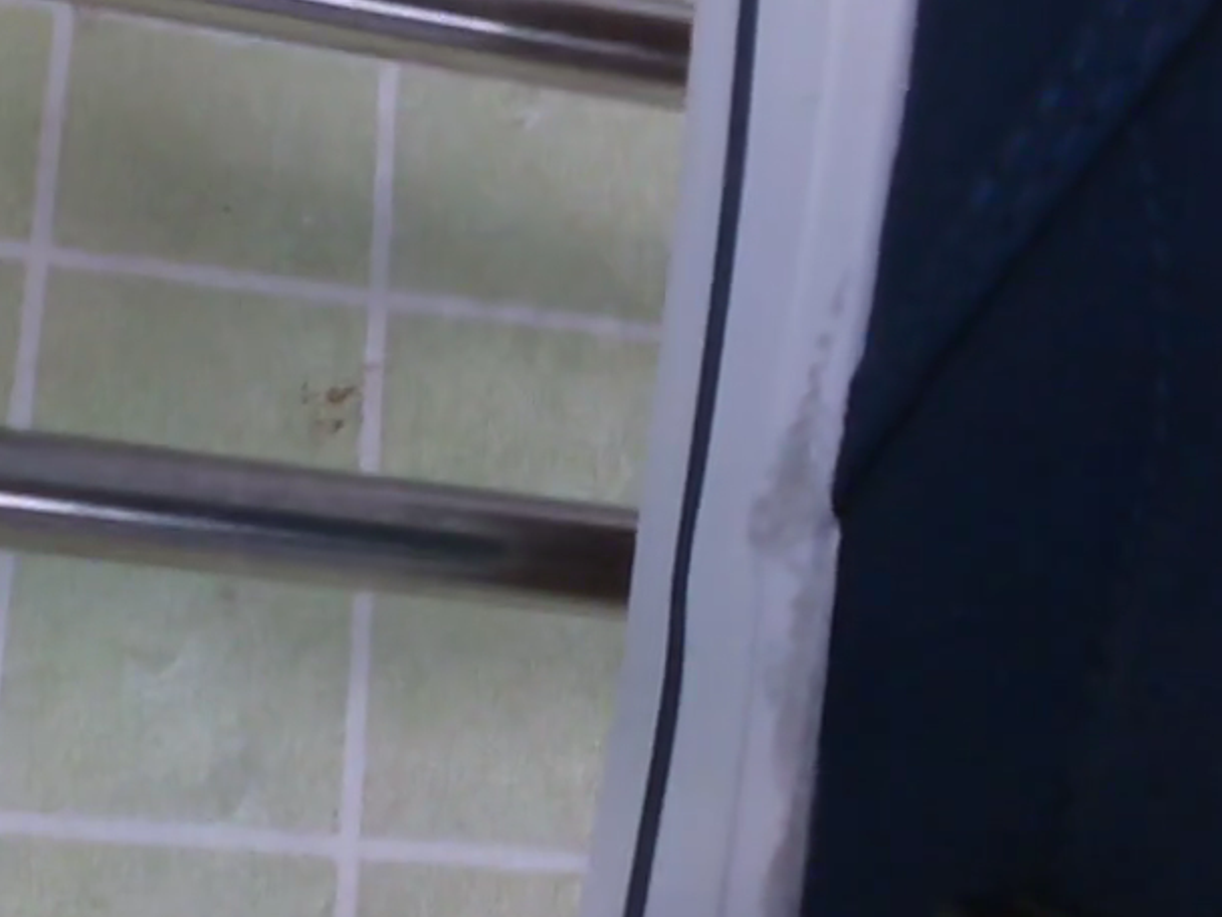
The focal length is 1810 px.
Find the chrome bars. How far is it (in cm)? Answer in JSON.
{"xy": [177, 507], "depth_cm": 17.0}
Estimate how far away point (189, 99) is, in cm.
26.5
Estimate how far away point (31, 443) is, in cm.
16.8
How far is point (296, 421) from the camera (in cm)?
25.4
